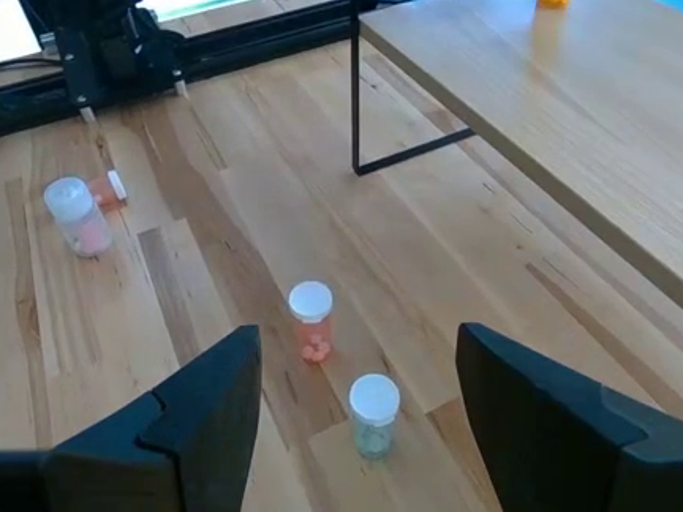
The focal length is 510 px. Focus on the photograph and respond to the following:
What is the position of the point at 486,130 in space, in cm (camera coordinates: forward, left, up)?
(28.8, -8.0, 7.0)

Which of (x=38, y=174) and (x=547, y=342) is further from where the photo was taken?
(x=38, y=174)

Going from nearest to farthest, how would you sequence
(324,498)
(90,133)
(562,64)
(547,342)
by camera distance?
(324,498) → (562,64) → (547,342) → (90,133)

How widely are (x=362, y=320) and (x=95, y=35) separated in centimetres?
41.9

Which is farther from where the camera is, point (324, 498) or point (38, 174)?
point (38, 174)

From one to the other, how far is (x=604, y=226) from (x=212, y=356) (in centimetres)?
20.7

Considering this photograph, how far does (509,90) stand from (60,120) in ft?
1.602

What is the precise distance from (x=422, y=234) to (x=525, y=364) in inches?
13.72

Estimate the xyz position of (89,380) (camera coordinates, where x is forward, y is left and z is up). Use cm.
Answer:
(34.5, 17.5, -8.6)

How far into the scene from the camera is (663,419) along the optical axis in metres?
0.068

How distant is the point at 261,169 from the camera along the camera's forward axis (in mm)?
490

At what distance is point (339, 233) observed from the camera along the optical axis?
434 millimetres

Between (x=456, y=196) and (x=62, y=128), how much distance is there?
0.427 meters

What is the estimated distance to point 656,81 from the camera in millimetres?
306

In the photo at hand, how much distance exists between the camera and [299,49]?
64.2 cm

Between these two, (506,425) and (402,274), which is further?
(402,274)

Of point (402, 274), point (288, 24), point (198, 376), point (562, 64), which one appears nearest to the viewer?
point (198, 376)

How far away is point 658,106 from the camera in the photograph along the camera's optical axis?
11.37 inches

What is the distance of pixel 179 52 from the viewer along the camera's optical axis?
60.3 centimetres

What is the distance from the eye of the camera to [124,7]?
52.3cm

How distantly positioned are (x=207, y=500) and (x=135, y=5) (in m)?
0.601

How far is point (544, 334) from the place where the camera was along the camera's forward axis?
36.5cm

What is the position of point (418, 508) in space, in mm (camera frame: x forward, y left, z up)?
(290, -43, -142)
